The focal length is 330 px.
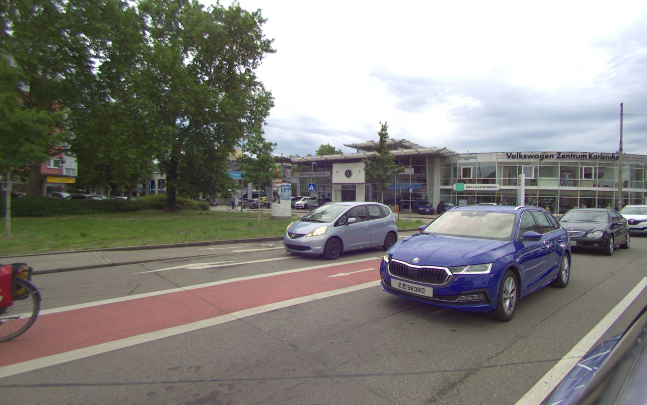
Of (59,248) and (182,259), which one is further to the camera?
(59,248)

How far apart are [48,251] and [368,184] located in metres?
40.7

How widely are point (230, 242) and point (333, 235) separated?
177 inches

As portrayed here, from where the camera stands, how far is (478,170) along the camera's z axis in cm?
4455

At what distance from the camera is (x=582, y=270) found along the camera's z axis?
7571mm

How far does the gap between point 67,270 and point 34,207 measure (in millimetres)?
19025

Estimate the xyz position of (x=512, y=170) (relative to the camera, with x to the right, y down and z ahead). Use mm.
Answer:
(24670, -3447, 42729)

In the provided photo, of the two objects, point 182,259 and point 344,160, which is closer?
point 182,259

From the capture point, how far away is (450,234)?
5143 mm

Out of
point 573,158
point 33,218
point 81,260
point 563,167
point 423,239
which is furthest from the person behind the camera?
point 563,167

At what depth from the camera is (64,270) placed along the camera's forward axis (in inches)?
282

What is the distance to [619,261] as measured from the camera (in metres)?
8.75

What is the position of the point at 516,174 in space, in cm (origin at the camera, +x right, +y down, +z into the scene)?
(2565, -297, 4346)

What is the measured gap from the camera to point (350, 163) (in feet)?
154

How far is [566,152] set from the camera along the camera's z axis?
3783 cm

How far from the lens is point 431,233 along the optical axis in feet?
17.9

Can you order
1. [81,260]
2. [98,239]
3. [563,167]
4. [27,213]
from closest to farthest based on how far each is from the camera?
1. [81,260]
2. [98,239]
3. [27,213]
4. [563,167]

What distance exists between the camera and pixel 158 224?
60.8ft

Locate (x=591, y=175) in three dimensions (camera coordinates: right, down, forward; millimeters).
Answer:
(33553, -2721, 41212)

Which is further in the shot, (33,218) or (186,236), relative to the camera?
(33,218)

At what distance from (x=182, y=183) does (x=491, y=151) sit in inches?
1357

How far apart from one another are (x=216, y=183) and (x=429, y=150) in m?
24.5

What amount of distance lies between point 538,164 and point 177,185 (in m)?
38.4
